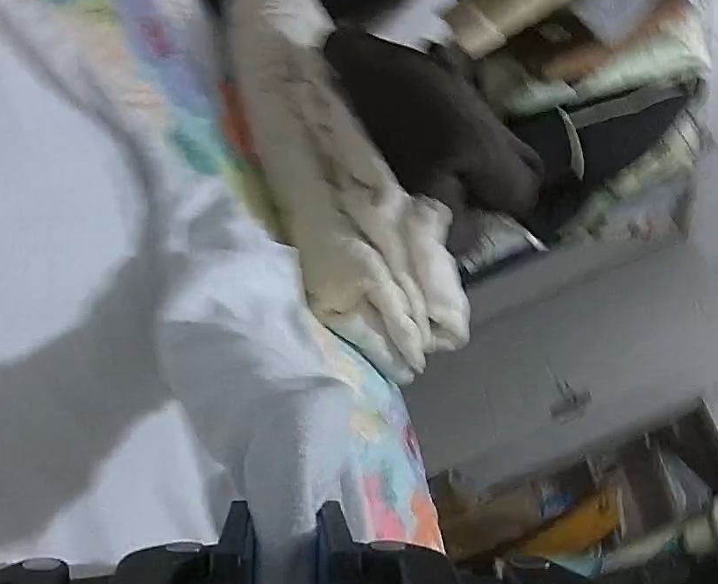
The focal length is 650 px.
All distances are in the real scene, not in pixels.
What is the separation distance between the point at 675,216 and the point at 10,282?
343.5 centimetres

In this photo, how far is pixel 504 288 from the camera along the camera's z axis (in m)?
3.467

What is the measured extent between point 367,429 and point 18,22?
449 millimetres

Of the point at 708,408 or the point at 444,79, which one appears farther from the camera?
the point at 708,408

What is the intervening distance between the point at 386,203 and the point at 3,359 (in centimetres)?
43.0

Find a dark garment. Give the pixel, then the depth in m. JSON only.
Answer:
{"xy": [430, 113], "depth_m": 0.639}

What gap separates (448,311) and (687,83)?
123.8 cm

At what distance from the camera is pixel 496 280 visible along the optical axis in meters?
3.514

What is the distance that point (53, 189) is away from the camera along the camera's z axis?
0.269m

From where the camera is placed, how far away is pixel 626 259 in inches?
132.03

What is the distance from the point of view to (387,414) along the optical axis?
0.708 meters

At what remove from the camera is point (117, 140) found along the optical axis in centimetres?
35.5

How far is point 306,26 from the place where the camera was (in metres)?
0.773

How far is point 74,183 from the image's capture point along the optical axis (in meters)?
0.290

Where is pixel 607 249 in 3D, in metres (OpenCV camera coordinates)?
(1.350, -0.253, 3.383)

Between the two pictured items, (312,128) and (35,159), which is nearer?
(35,159)

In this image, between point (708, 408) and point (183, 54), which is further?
point (708, 408)

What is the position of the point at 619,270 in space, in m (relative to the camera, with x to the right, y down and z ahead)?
(1.392, -0.141, 3.322)
